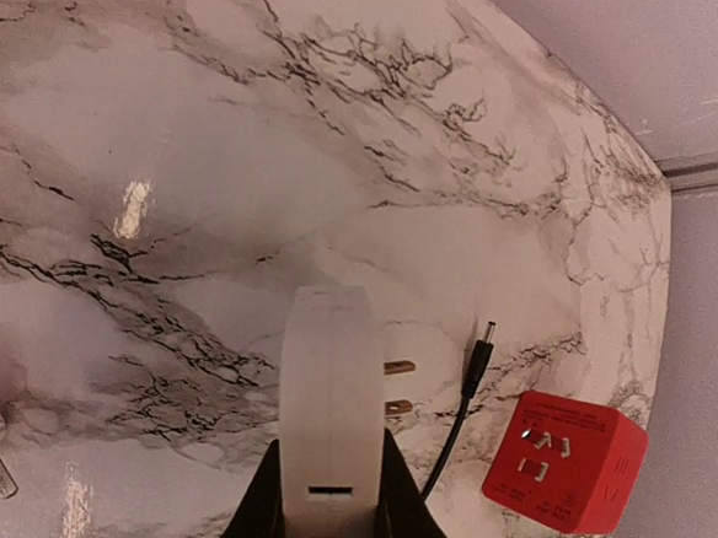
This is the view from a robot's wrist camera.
Seen from the wrist camera, the red cube adapter sits off the gripper axis vertically, at 6.9 cm down.
Laterally, the red cube adapter lies away from the gripper tips by 11.2 cm to the right.
For the fingertips to be even with the red cube adapter, the arm must advance 2.7 cm.
